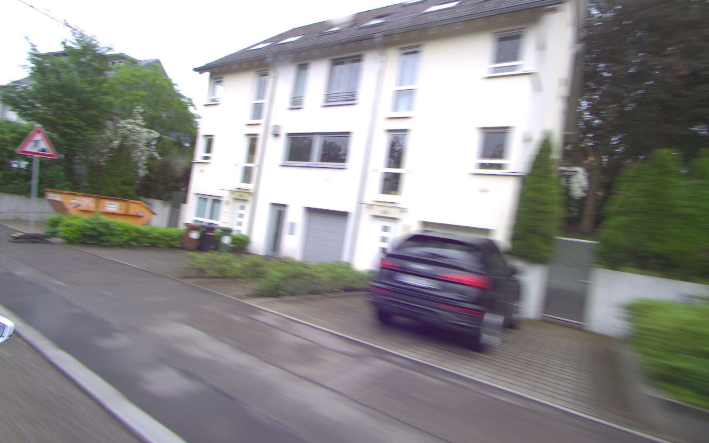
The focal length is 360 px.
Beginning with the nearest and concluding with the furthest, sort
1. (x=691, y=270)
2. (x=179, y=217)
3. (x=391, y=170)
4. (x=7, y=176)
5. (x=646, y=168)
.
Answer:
(x=691, y=270), (x=646, y=168), (x=391, y=170), (x=7, y=176), (x=179, y=217)

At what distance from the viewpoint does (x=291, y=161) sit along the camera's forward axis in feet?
54.5

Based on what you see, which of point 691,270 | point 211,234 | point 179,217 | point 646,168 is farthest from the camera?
point 179,217

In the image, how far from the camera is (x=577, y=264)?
29.9ft

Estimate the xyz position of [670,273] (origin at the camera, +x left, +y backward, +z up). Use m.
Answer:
(-7.06, -8.18, -0.91)

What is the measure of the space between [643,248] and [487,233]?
361 cm

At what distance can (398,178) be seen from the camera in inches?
502

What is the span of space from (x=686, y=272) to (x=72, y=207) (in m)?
18.9

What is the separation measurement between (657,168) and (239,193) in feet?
47.2

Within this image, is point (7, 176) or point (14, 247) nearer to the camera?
point (14, 247)

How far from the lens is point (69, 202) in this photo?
45.0ft

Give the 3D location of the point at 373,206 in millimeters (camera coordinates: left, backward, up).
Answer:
(-575, -12377, 805)

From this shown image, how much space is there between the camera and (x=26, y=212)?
1526 centimetres

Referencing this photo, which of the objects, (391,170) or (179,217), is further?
(179,217)

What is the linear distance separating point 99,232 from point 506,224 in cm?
1158

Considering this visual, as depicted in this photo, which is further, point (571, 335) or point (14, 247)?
point (14, 247)

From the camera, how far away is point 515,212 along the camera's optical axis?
9941 millimetres

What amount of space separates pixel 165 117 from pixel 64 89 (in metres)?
15.2

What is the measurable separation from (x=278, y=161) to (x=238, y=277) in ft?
25.8

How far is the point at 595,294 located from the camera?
8.82 meters

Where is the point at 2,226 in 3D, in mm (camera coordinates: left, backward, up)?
(12396, -12785, 178)

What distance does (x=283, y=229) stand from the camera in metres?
14.6

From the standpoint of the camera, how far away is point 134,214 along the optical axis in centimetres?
1568
